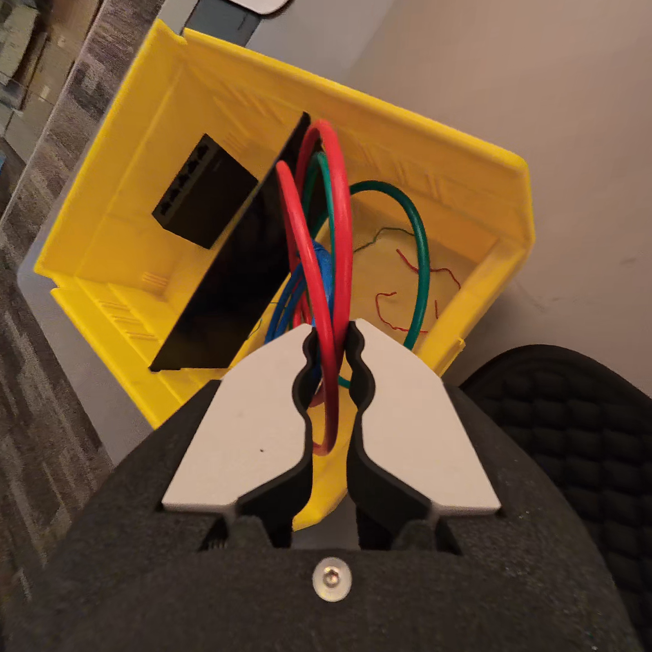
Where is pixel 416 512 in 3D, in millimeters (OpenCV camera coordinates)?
(18, 37, 61)

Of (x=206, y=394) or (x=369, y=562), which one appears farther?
(x=206, y=394)

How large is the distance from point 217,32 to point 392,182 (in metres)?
0.330

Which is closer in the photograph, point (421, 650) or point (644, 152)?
point (421, 650)

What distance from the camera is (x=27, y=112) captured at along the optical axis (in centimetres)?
230.6

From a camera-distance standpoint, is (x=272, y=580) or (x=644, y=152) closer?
(x=272, y=580)

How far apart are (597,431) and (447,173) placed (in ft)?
0.525

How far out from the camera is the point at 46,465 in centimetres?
168.5

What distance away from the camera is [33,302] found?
1.585 ft

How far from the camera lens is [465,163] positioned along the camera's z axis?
6.01 inches

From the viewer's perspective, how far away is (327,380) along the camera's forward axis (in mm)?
129

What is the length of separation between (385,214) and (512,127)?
3.98 inches

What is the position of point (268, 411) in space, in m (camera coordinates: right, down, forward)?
(-0.014, 0.022, 0.083)

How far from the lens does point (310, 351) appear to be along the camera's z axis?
0.372 feet

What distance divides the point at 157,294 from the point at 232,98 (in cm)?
19.5

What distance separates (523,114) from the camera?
233 mm

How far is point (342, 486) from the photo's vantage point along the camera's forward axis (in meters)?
0.192
